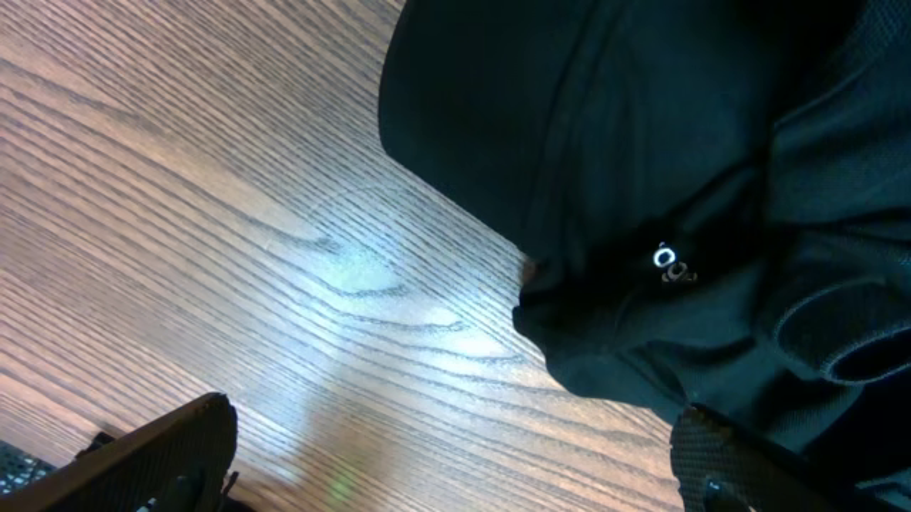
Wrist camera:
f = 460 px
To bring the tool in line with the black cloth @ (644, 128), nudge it right.
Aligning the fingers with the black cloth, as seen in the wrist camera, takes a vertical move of 1.7 inches up.
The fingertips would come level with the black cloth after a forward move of 3.4 inches.
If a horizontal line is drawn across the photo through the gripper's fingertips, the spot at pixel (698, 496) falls below it.
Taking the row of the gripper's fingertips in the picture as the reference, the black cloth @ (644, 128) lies above it.
